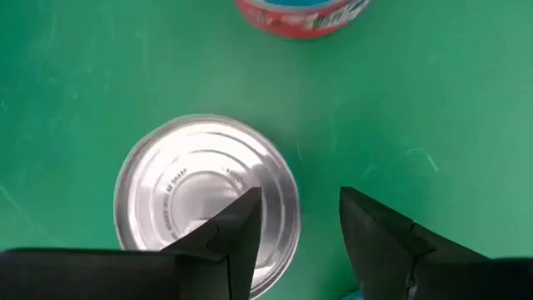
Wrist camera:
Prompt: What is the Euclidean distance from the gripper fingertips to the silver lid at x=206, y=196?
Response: 0.039 m

